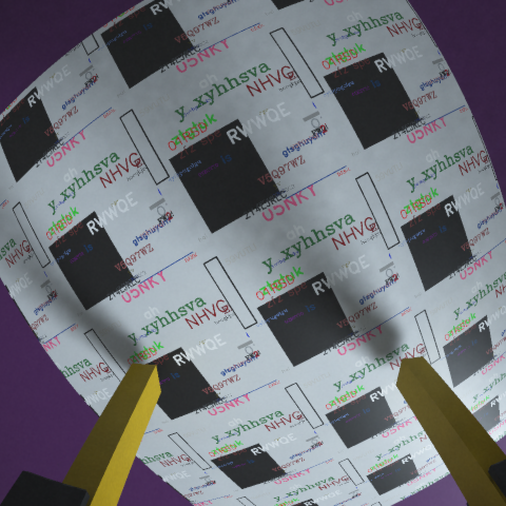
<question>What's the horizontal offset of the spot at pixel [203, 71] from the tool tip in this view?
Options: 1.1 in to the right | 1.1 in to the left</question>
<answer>1.1 in to the left</answer>
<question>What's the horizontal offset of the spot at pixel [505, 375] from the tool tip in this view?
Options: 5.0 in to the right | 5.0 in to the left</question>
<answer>5.0 in to the right</answer>
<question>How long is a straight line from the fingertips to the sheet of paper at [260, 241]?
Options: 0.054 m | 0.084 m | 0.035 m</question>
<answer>0.054 m</answer>
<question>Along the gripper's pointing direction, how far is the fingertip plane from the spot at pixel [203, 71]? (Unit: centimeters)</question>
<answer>0.6 cm</answer>
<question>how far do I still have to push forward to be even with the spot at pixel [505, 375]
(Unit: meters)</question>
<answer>0.006 m</answer>
